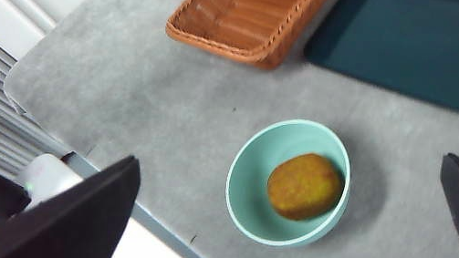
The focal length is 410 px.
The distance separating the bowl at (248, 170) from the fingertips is 30 centimeters.
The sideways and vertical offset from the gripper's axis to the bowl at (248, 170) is 4 centimeters to the left and 17 centimeters down.
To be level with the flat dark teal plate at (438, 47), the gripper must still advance 34 centimeters.
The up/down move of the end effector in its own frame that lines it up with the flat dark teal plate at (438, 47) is 8 centimeters down.
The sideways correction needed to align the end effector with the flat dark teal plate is 17 centimeters to the right.
